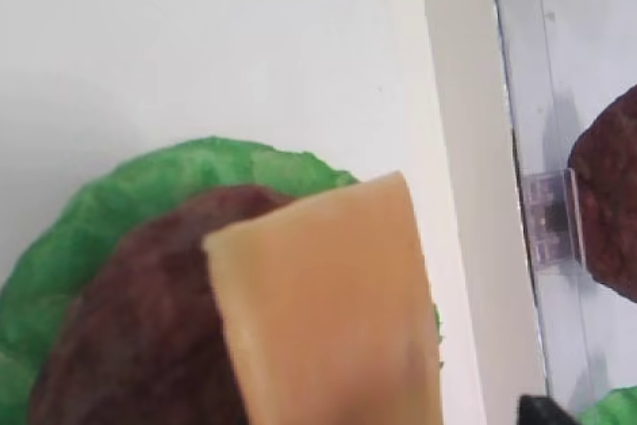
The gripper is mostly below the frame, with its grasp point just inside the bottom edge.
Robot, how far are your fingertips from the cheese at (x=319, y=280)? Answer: about 3.3 centimeters
